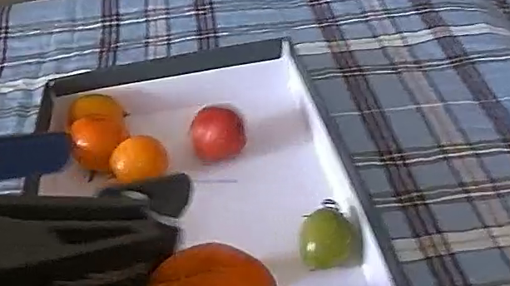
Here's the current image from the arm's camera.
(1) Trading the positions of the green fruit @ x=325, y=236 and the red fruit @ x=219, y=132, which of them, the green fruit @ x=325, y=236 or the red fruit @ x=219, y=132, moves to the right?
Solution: the red fruit
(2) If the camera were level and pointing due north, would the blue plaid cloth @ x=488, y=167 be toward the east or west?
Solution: east
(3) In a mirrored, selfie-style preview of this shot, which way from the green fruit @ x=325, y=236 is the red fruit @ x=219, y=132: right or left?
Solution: right
